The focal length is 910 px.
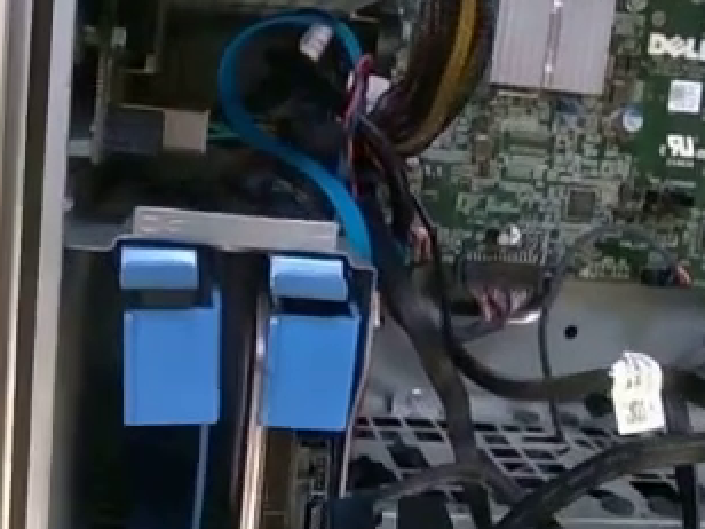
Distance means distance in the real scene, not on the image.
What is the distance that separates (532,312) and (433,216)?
6.2 centimetres

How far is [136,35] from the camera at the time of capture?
20.9 centimetres

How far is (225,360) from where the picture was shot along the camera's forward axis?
213mm

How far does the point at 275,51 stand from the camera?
262 millimetres

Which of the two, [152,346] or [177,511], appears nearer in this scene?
[152,346]

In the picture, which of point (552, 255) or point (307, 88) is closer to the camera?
point (307, 88)

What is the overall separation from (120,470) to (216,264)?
0.15 meters

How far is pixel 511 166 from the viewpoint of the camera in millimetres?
343

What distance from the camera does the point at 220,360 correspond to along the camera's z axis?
20.1 cm

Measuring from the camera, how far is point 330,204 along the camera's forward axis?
0.799ft

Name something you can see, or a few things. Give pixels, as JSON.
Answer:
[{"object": "thin black wire", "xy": [516, 516]}]

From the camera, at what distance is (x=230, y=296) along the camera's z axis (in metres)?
0.21

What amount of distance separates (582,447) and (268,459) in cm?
17.5

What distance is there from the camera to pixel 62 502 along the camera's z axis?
0.805ft

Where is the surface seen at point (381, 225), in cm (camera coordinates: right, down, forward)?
(0.8, -1.1, 25.3)

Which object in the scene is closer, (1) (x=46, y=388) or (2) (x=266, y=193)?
(1) (x=46, y=388)

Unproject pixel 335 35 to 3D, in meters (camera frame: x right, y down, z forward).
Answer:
(-0.005, -0.062, 0.243)

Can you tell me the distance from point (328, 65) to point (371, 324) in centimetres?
8.5
